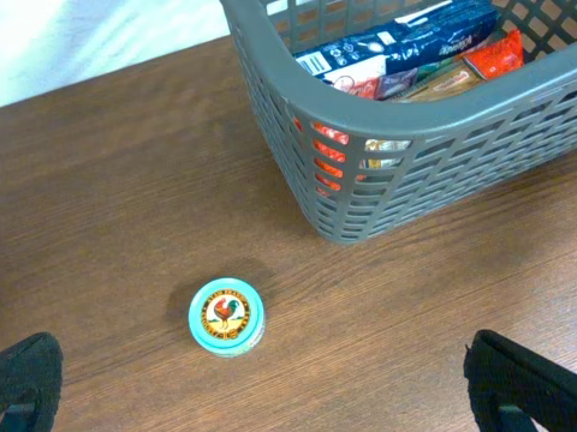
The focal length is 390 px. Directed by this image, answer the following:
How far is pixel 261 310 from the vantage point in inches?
15.00

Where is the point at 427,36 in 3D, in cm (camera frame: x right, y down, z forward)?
(16.0, -20.7, 45.2)

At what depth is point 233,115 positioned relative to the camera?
0.531 meters

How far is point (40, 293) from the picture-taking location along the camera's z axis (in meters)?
0.425

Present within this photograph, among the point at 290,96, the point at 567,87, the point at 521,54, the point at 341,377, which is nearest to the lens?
the point at 290,96

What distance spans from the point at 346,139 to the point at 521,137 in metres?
0.152

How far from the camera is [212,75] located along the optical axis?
56.6cm

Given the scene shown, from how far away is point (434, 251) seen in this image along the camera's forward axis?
17.28 inches

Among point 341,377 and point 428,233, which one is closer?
point 341,377

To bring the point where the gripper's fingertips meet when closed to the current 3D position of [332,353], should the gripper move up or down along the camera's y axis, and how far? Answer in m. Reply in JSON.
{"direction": "down", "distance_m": 0.105}

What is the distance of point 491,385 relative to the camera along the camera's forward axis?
0.275 feet

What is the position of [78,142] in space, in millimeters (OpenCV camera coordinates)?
(-284, -100, 518)

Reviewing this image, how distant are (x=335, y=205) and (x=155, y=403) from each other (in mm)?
261

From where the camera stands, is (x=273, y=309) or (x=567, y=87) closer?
(x=567, y=87)

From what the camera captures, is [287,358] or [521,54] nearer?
[287,358]

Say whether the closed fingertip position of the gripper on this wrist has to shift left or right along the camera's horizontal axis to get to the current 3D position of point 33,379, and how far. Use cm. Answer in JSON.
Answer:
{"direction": "left", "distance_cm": 4.9}

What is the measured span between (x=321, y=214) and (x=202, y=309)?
150mm

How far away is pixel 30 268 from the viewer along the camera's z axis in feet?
1.442

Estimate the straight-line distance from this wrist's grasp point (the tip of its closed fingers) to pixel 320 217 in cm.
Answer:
28.2

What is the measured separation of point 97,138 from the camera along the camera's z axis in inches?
20.49

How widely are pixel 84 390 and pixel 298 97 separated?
0.370 m

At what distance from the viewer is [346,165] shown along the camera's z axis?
0.239 m

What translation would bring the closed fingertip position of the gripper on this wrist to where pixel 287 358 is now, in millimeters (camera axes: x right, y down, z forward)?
(3, 109, 297)

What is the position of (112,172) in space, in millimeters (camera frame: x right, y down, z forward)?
(-227, -57, 495)

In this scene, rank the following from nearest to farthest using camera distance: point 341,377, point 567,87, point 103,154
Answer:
point 567,87 < point 341,377 < point 103,154

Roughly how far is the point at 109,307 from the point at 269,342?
0.585 ft

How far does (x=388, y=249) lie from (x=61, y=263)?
37.4 centimetres
